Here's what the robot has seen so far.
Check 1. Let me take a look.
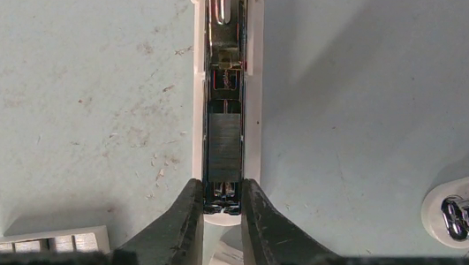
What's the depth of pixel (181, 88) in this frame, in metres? roughly 0.173 metres
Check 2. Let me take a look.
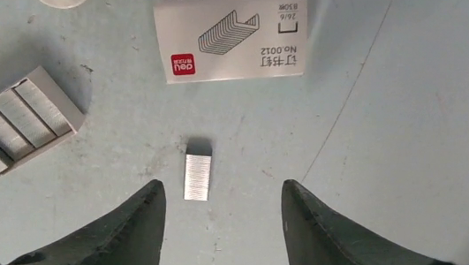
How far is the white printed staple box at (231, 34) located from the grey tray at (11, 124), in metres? roughly 0.105 metres
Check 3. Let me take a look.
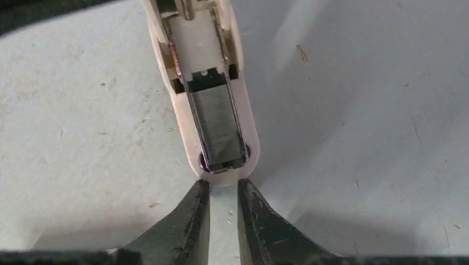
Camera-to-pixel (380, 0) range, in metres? roughly 0.141 metres
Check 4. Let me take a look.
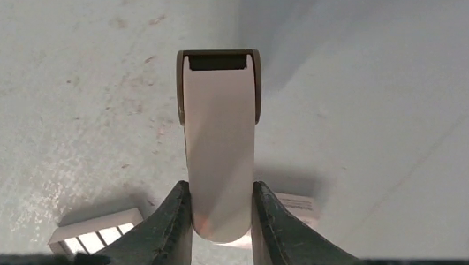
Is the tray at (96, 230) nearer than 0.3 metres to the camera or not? yes
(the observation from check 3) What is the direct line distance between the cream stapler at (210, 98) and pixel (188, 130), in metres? roughly 0.021 metres
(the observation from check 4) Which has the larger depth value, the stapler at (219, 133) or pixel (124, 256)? the stapler at (219, 133)
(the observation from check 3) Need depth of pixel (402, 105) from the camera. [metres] roughly 0.143 metres
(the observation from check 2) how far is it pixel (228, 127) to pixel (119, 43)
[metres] roughly 0.059 metres
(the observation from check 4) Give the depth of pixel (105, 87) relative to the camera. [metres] roughly 0.184 metres
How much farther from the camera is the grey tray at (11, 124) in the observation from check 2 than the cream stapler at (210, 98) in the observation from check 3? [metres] 0.033 metres
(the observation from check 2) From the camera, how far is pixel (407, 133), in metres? roughly 0.180 metres
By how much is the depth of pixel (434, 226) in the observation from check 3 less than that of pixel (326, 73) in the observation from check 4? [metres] 0.037 metres
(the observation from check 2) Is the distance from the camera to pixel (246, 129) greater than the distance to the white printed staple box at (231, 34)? yes
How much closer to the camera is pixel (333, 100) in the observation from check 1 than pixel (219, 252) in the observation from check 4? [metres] 0.066 metres
